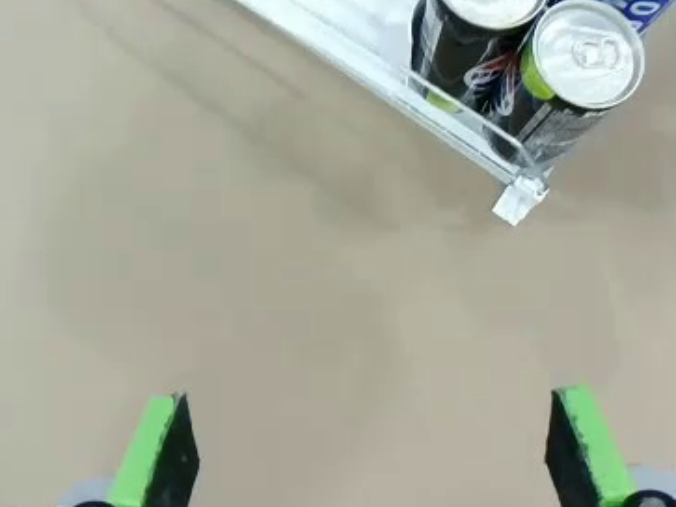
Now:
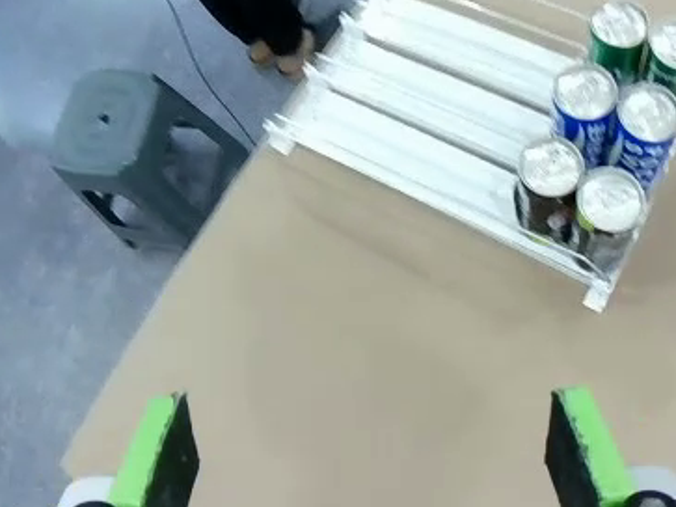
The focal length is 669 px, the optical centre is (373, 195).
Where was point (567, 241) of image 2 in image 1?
[486, 109]
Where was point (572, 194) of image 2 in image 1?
[521, 32]
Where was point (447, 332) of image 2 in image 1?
[279, 225]
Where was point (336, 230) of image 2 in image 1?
[130, 47]
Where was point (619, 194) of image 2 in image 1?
[601, 46]
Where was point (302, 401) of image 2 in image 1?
[54, 308]
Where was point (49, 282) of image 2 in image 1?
out of view
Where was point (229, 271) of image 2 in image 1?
out of view
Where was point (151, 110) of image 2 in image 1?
out of view
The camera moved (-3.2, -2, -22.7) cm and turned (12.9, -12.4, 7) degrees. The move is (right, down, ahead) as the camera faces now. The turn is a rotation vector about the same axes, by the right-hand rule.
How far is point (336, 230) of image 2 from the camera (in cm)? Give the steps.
Same point in image 1: (130, 47)
Lens distortion: too large to triangulate
Estimated depth: about 66.5 cm
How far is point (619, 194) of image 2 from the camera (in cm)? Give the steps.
Same point in image 1: (601, 46)
Lens distortion: too large to triangulate
Estimated depth: about 49.1 cm
